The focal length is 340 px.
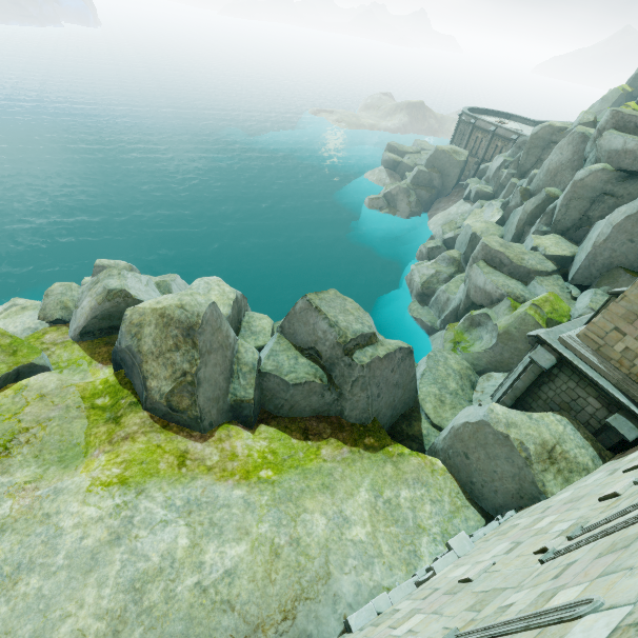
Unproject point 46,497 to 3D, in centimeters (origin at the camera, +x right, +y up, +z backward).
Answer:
(-835, -546, -1039)

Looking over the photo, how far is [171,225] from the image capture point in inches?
1772

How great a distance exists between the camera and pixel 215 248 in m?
49.2

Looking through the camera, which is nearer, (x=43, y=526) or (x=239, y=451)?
(x=43, y=526)

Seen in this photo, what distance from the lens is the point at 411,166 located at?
51.8 m

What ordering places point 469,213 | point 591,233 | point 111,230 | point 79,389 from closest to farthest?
point 79,389
point 591,233
point 469,213
point 111,230

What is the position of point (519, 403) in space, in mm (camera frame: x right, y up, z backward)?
(9794, -4121, -16497)

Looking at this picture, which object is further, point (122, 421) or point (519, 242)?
point (519, 242)

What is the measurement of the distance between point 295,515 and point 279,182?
63.5m

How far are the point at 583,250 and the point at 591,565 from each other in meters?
23.5

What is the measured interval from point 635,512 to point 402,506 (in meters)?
9.13

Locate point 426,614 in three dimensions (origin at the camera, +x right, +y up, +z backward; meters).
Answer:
(2.41, -6.59, -7.60)

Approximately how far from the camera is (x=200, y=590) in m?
9.14

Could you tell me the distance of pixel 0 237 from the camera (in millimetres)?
42986

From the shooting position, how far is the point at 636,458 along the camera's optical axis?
434 inches

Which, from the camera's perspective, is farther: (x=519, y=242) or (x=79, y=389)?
(x=519, y=242)

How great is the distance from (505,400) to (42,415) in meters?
20.1

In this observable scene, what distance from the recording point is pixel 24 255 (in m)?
37.7

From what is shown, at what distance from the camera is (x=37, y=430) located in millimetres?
12097

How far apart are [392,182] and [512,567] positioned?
178 feet

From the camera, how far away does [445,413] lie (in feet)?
61.1

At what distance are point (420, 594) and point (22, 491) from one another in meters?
12.4

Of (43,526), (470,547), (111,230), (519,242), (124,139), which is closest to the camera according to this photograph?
(43,526)
